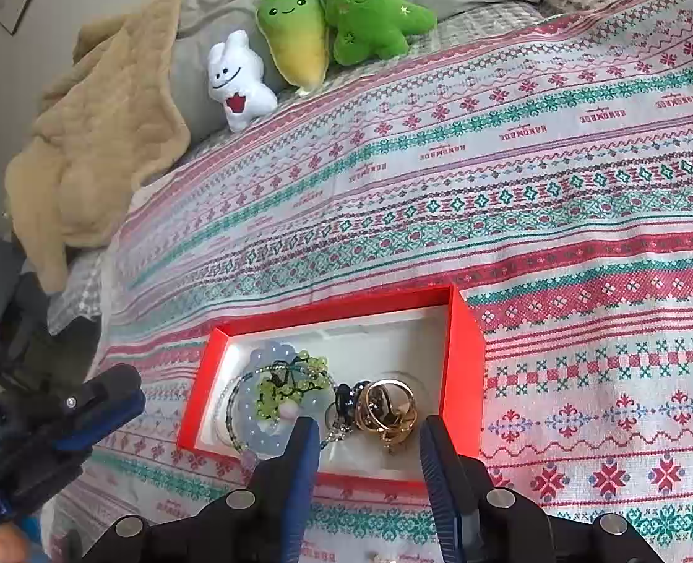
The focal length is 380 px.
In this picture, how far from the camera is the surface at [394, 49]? 19.7 in
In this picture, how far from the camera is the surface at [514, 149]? 10.7 in
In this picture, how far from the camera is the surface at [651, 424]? 4.8 in
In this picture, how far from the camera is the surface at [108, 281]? 27.9 in
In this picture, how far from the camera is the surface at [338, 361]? 8.2 in
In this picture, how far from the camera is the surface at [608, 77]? 9.3 in
